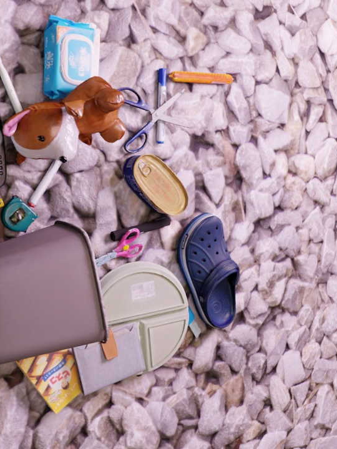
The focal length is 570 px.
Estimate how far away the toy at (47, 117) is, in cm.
94.4
